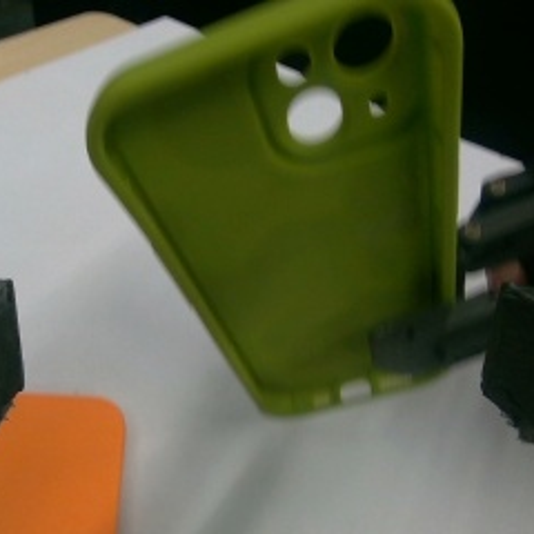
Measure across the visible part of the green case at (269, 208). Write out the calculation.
Real span: about 8.8 cm
Opposite edges: (127, 208), (457, 208)
Span in the image = 457 - 127 = 330 px
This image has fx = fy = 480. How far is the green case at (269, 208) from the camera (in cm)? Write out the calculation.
Depth = focal length * real span / span in the image = 480 * 8.8 / 330 = 12.8 cm
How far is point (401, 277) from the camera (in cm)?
15.0
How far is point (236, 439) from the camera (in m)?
0.22
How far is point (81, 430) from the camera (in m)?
0.20
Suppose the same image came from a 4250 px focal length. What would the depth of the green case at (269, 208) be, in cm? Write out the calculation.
Depth = focal length * real span / span in the image = 4250 * 8.8 / 330 = 113.3 cm
